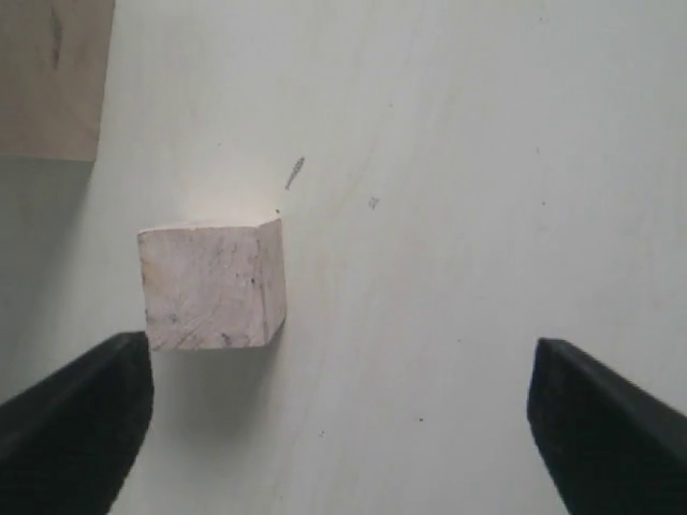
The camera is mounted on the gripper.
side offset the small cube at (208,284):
4.3 cm to the left.
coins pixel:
Coins not visible.
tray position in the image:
No tray in view.
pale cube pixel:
(54,75)
